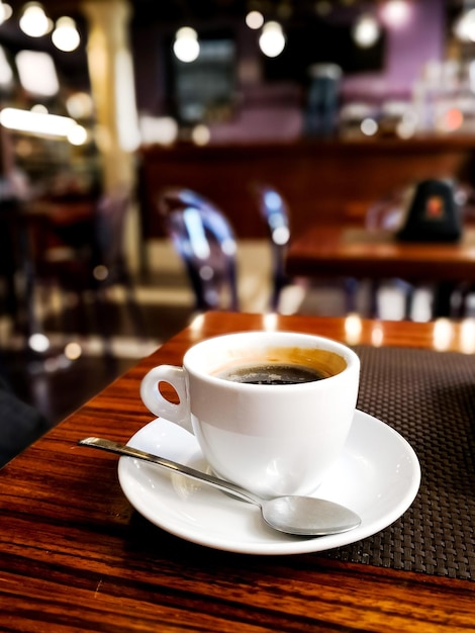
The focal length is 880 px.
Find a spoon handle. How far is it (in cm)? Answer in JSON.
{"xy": [171, 467], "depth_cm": 41.8}
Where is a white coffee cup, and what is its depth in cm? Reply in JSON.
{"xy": [262, 413], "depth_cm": 40.6}
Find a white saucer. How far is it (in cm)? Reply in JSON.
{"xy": [242, 524], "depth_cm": 39.6}
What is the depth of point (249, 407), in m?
0.407
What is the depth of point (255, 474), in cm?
42.1
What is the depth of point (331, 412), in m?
0.416
